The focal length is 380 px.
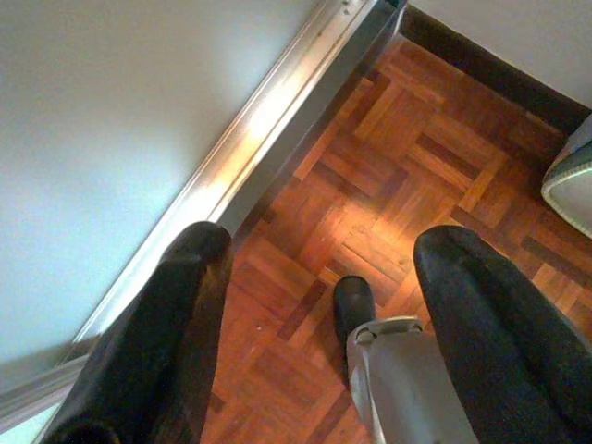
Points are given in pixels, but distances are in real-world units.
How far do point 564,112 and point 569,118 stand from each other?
0.015 m

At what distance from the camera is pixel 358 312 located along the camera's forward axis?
0.600m

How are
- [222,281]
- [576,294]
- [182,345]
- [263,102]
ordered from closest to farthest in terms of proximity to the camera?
1. [182,345]
2. [222,281]
3. [263,102]
4. [576,294]

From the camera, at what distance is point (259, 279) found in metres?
0.656

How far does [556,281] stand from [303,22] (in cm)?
58.4

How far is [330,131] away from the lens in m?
0.683

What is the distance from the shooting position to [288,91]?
0.558 meters

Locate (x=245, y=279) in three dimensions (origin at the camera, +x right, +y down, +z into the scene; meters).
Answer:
(-0.091, 0.094, 0.657)

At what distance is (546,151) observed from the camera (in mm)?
648

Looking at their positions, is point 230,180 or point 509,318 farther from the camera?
point 230,180

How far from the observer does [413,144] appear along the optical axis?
67.1 cm

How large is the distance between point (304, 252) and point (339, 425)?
0.285 m

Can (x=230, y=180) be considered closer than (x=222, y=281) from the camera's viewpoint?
No

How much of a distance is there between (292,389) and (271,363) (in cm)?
5.5

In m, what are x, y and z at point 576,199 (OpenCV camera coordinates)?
(0.405, -0.039, 0.541)

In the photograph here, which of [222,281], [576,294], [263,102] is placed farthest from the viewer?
[576,294]

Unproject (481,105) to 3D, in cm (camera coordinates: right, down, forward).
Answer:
(32.9, -21.5, 66.8)

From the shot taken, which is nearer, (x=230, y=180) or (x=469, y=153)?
(x=230, y=180)

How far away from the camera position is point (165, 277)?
0.072 metres

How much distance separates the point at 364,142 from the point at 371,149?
17mm

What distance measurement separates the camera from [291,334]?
0.638 m

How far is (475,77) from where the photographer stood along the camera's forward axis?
0.662 m

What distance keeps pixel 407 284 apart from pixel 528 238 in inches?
8.74
